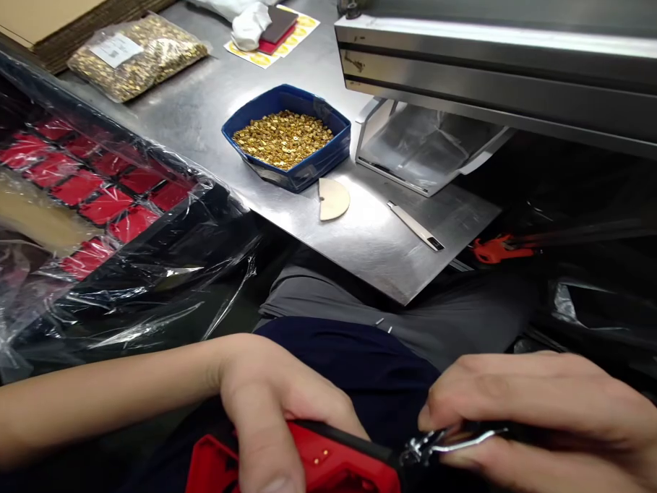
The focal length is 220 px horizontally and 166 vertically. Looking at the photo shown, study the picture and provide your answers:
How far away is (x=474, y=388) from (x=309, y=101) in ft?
1.57

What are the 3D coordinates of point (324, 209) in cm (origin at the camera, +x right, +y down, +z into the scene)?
(-0.7, -8.5, 38.7)

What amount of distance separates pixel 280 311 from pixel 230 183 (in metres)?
0.32

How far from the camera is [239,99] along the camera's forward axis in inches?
17.18

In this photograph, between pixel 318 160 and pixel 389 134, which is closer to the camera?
pixel 318 160

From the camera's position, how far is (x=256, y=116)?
0.37 m

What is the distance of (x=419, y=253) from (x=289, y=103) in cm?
40.5

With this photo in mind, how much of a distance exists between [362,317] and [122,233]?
1.603ft

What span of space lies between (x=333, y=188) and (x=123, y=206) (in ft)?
1.38

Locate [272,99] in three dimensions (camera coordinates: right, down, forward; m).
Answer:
(-0.091, -0.319, 0.361)

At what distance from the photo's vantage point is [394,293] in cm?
37.1

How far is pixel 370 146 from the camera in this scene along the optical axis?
0.39m

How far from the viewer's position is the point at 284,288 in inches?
17.00

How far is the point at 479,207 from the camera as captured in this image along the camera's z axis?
39.3 cm

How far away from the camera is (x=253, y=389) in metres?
0.12

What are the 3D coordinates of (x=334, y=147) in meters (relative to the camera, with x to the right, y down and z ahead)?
(0.010, -0.207, 0.348)

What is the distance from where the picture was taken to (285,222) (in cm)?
40.4

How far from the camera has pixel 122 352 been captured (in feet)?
1.20

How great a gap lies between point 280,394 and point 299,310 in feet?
0.86
